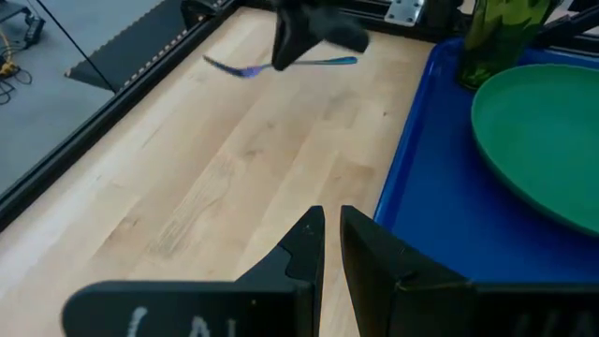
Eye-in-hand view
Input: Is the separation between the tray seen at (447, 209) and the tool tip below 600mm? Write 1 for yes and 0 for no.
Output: 1
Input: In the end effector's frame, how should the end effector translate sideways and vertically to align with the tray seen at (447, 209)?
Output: right 142mm and down 90mm
